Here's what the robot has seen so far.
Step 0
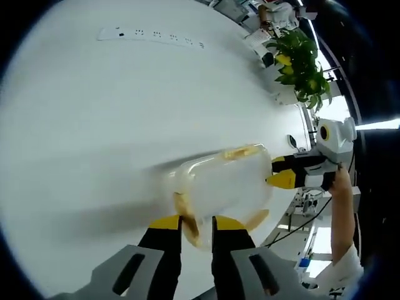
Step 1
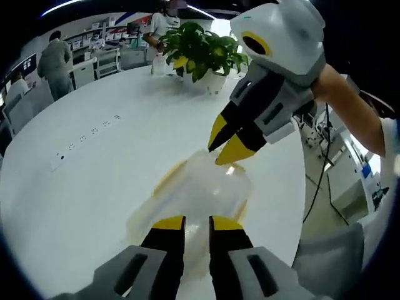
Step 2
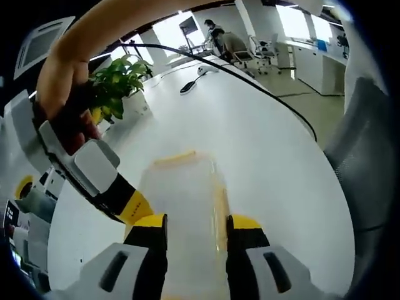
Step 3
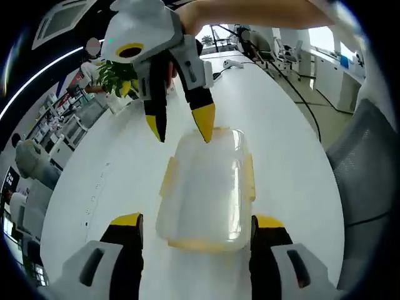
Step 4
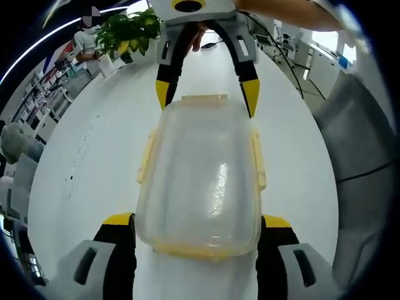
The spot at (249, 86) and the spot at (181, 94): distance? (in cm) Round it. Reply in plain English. The distance is about 21 cm.
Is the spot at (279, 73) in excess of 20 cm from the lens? yes
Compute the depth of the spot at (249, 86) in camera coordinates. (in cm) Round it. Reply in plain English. Roughly 12 cm.
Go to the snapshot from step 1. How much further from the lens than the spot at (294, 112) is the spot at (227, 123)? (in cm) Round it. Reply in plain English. 6 cm, approximately.
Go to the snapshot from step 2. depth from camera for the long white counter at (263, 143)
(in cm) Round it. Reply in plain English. Approximately 23 cm.
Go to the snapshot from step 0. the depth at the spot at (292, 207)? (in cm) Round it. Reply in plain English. Looks like 237 cm.
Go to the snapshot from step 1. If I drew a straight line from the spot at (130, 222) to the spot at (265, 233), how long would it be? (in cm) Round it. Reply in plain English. roughly 25 cm
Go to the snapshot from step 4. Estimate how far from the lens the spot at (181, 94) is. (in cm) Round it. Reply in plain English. 29 cm.
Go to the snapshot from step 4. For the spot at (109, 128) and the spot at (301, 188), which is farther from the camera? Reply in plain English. The spot at (109, 128).
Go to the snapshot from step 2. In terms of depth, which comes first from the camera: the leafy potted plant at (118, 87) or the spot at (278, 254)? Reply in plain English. That's the spot at (278, 254).
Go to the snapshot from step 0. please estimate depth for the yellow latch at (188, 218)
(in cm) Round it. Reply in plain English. I'd estimate 11 cm.
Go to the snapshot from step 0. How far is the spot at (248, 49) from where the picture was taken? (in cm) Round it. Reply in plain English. Looks like 48 cm.
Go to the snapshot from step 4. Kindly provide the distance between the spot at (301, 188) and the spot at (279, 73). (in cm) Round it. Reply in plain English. Around 38 cm.
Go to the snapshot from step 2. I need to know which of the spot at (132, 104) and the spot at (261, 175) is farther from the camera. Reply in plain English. My answer is the spot at (132, 104).
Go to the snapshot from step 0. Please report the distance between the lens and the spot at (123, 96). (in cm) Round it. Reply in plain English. Roughly 15 cm.
